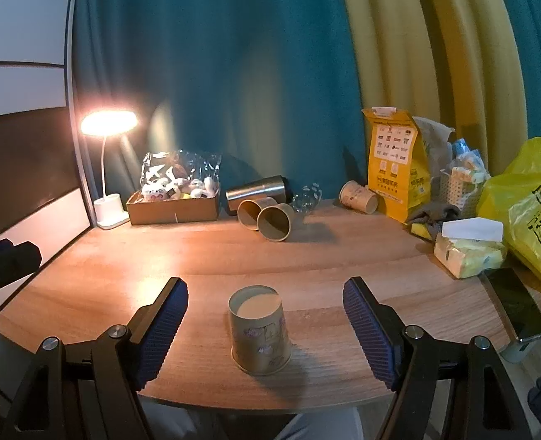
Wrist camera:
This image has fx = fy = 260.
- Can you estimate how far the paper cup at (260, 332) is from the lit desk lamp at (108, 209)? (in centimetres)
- 62.9 centimetres.
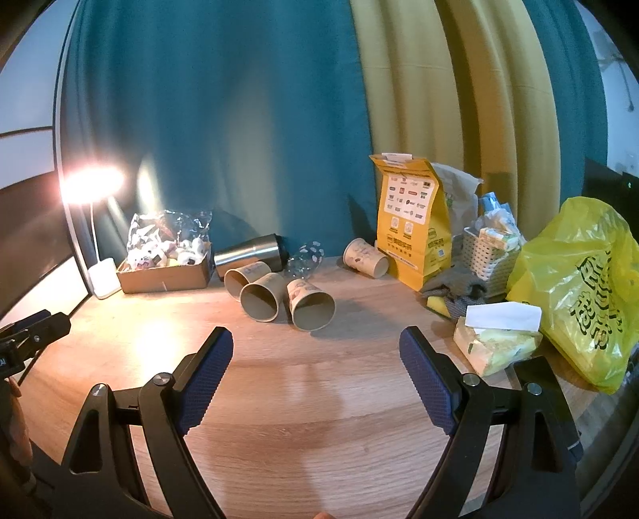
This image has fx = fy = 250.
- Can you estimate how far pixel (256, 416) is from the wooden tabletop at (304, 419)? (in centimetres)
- 5.8 centimetres.
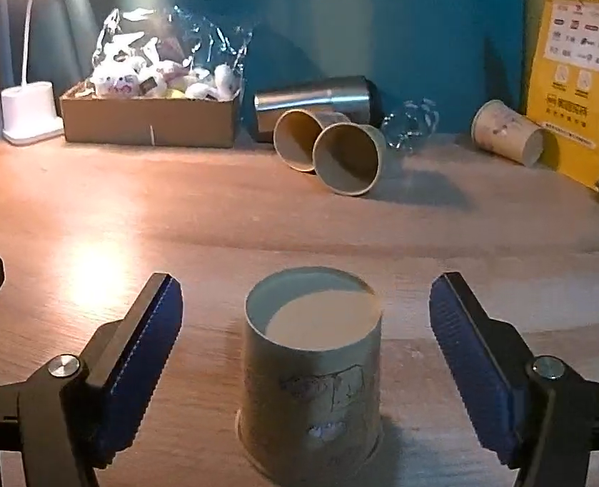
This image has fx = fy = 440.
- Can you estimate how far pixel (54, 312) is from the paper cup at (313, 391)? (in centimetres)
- 20.6 centimetres.
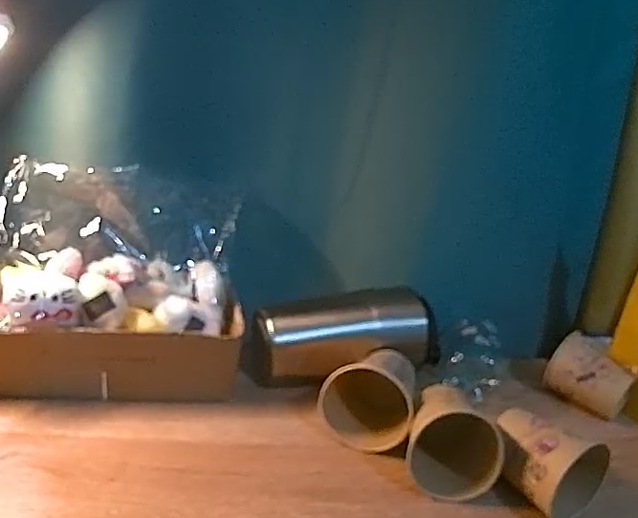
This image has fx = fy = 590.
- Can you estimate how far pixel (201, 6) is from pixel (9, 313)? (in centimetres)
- 29.7 centimetres.
